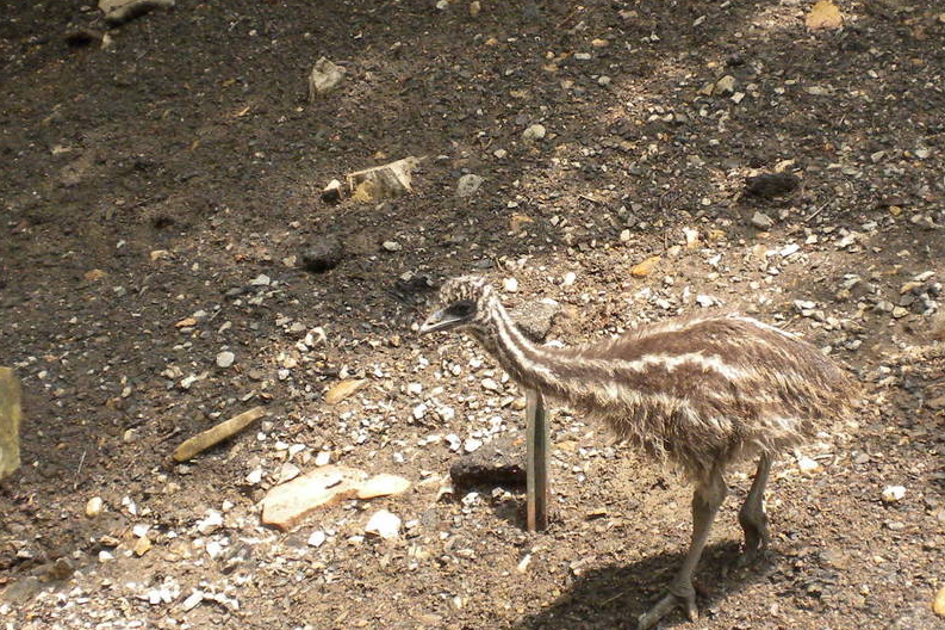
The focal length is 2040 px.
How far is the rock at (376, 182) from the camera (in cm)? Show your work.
Endpoints: (344, 181), (417, 161)
Real size: about 12.5 cm
Size in the image = sqrt((417 - 344)^2 + (181 - 161)^2) = 76 px
Distance = focal length * real size / size in the image = 2040 * 12.5 / 76 = 335.5 cm
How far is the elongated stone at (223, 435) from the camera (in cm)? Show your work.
Endpoints: (171, 459), (265, 408)
Real size: about 14.3 cm
Size in the image = sqrt((265 - 171)^2 + (459 - 408)^2) = 107 px
Distance = focal length * real size / size in the image = 2040 * 14.3 / 107 = 272.6 cm
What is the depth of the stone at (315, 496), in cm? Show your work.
Endpoints: (265, 524), (357, 470)
Real size: about 13.8 cm
Size in the image = sqrt((357 - 265)^2 + (524 - 470)^2) = 107 px
Distance = focal length * real size / size in the image = 2040 * 13.8 / 107 = 263.1 cm
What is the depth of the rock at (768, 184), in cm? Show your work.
Endpoints: (743, 188), (800, 184)
Real size: about 9.6 cm
Size in the image = sqrt((800 - 743)^2 + (188 - 184)^2) = 57 px
Distance = focal length * real size / size in the image = 2040 * 9.6 / 57 = 343.6 cm
